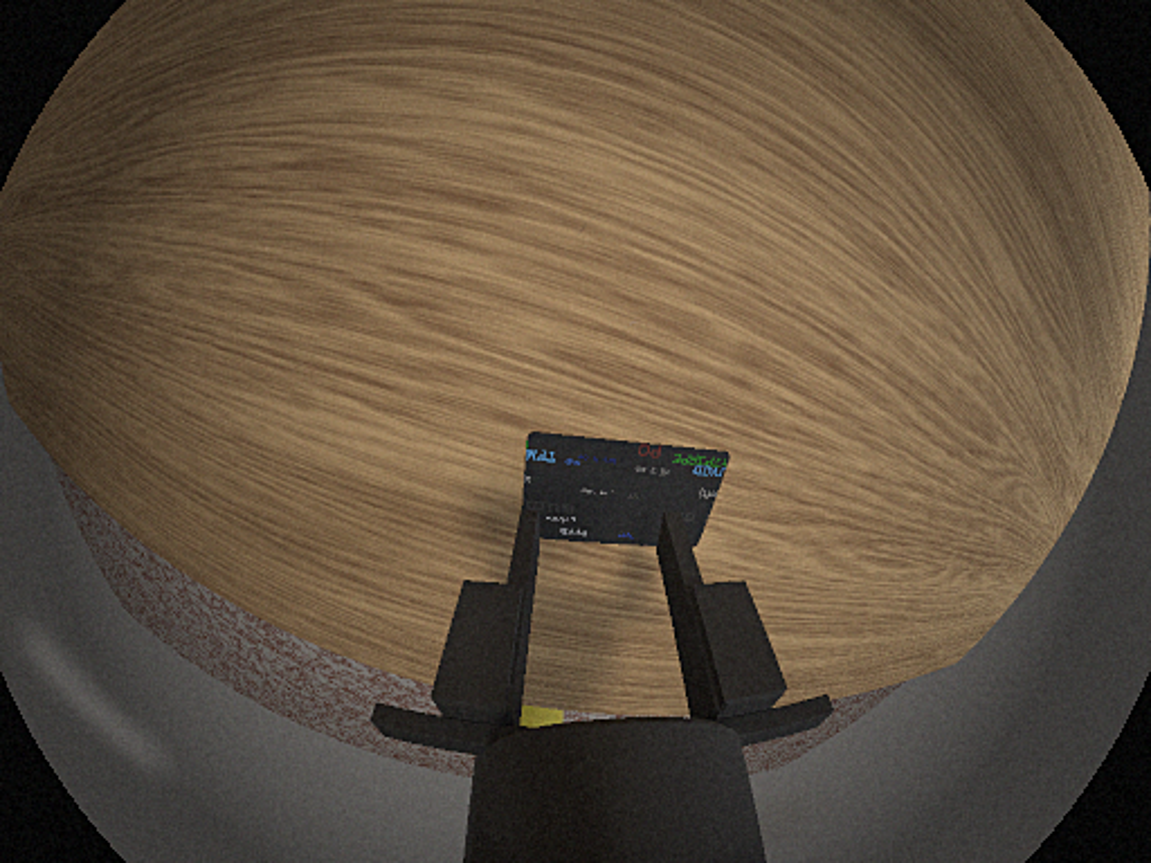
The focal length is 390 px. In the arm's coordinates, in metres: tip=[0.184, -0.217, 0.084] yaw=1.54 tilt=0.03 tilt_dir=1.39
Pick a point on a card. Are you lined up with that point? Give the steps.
Card: pixel (617, 488)
Where the gripper would land: (595, 489)
Gap right in the image ~ 0.009 m
Gap up in the image ~ -0.001 m
Image right, in the arm's axes = (cos(yaw), sin(yaw)) = (cos(1.54), sin(1.54)) = (0.031, 1.000)
Image up, in the arm's axes = (-sin(yaw), cos(yaw)) = (-1.000, 0.031)
Move = gap right * image right + gap up * image up = 0.009 * (0.031, 1.000) + (-0.001) * (-1.000, 0.031) = (0.001, 0.009) m
New position = tip + move = (0.184, -0.217) + (0.001, 0.009) = (0.185, -0.208) m
Distance to move = sqrt(0.001**2 + 0.009**2) = 0.009 m
Lined up (within 0.02 m)? 0.009 < 0.02, so yes
